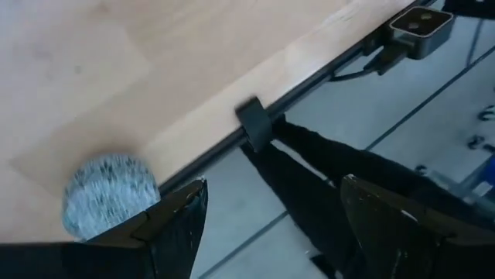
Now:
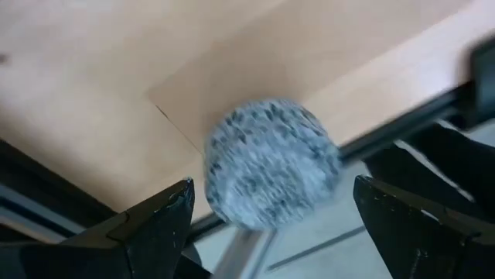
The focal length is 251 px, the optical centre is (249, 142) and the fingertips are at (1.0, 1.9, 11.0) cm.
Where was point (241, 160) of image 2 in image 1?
[83, 201]
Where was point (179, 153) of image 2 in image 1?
[42, 201]
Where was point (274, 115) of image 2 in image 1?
[105, 168]
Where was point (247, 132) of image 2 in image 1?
[85, 183]
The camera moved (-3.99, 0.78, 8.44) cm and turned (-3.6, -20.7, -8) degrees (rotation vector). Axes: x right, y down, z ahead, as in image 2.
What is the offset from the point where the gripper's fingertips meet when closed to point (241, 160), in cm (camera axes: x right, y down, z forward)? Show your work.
Same point in image 1: (83, 201)
Lens distortion: small
Without the rotation = (83, 201) rotated by (3.6, 20.7, 8) degrees = (189, 163)
Disparity in x = 189 − 241 = -52 px
Pixels from centre = 189 − 249 = -60 px
Depth = (focal length × move right − pixels from centre × move ahead) ÷ disparity = (251 × (-3.99) − (-60) × 8.44) ÷ (-52) = (-1001.49 − (-506.4)) ÷ (-52) = -495.09 ÷ (-52) = 9.5 cm
Right of the camera = (x − centre x) × depth ÷ focal length = (241 − 249) × 9.5 ÷ 251 = -0.3 cm
Down from the camera = (y − centre y) × depth ÷ focal length = (160 − 142) × 9.5 ÷ 251 = 0.7 cm
Offset = (right, down, depth) − fingertips = (-0.3, 0.7, 9.5) − (1.0, 1.9, 11.0) = (-1.3, -1.2, -1.5) cm
Between the fingers? maybe
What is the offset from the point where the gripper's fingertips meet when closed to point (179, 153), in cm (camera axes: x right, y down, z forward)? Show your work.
Same point in image 1: (42, 201)
Lens distortion: small, but the shift is too small to rely on once the turn is undone
Depth by eye ≈ 13.7 cm
Right of the camera = (x − centre x) × depth ÷ focal length = (179 − 249) × 13.7 ÷ 251 = -3.8 cm
Down from the camera = (y − centre y) × depth ÷ focal length = (153 − 142) × 13.7 ÷ 251 = 0.6 cm
Offset = (right, down, depth) − fingertips = (-3.8, 0.6, 13.7) − (1.0, 1.9, 11.0) = (-4.8, -1.3, 2.7) cm
Between the fingers? no
